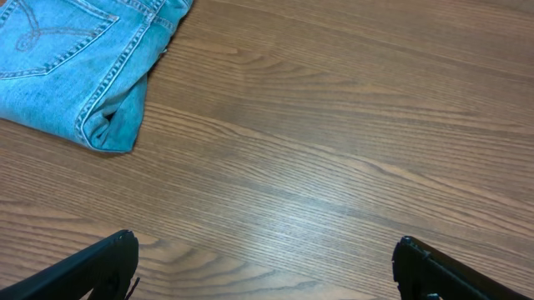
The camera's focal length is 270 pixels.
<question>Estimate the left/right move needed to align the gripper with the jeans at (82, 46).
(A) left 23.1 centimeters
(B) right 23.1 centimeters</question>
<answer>A</answer>
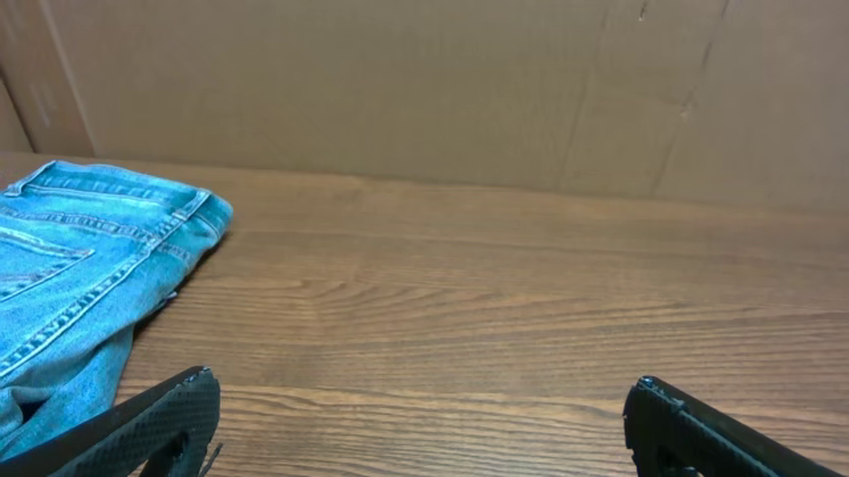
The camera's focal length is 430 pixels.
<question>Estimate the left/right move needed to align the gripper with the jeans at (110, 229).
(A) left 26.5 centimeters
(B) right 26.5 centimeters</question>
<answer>A</answer>
